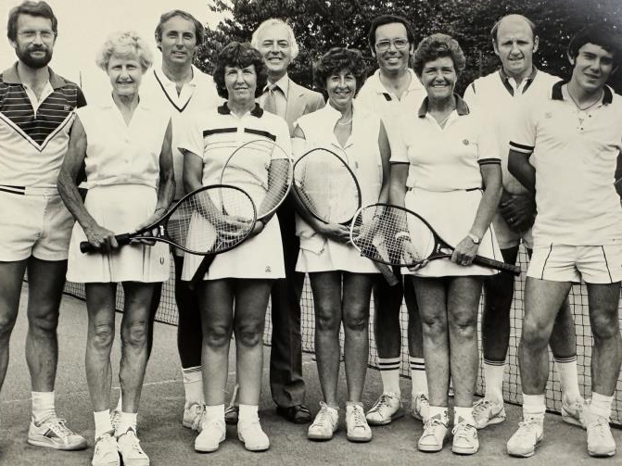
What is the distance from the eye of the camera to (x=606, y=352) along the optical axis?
3872 millimetres

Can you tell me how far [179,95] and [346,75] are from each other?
931 millimetres

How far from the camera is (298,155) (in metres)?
4.10

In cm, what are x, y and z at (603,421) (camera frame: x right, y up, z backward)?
(141, -90, -385)

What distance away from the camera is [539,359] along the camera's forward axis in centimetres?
392

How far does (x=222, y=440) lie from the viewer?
3920mm

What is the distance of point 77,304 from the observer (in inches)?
329

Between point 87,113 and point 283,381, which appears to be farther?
point 283,381

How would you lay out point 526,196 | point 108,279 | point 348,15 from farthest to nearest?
point 348,15, point 526,196, point 108,279

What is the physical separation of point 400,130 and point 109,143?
1.43 metres

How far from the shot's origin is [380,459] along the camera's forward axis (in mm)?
3743

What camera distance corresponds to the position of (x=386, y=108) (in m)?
4.33

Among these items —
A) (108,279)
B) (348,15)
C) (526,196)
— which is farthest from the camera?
(348,15)

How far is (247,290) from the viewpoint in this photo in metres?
3.89

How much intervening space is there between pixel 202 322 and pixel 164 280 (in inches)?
12.3

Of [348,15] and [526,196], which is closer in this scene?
[526,196]

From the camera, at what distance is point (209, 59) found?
440 inches

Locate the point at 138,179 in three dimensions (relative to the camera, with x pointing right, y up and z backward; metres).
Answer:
(-0.81, 0.25, -3.73)

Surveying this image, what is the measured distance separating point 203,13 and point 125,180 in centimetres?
159

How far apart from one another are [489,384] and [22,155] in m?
2.72

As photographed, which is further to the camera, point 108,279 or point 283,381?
point 283,381

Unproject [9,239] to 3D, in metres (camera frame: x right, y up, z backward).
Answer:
(-1.42, -0.03, -3.74)

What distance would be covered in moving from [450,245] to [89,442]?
6.71ft
